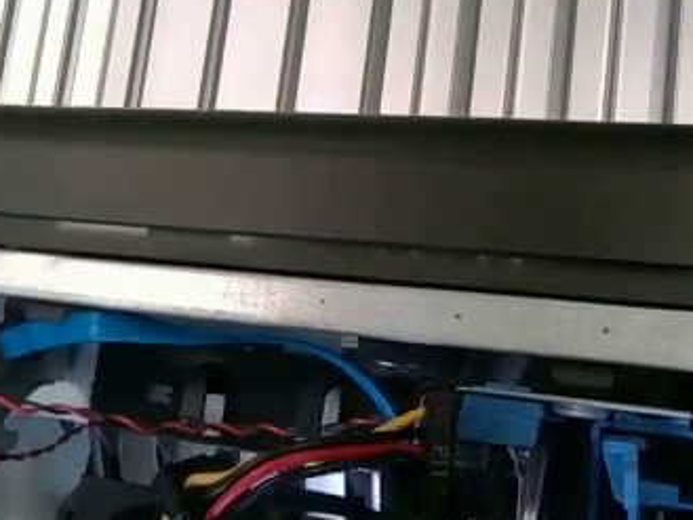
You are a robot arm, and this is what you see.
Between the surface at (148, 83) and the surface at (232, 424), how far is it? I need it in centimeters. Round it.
22 centimeters
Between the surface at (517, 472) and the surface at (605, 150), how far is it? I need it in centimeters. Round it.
7 centimeters
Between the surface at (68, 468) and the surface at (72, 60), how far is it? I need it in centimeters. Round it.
20 centimeters
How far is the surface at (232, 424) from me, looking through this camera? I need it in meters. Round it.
0.24 meters
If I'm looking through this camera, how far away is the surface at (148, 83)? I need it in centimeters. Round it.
40 centimeters
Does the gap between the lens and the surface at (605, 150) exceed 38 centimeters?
No
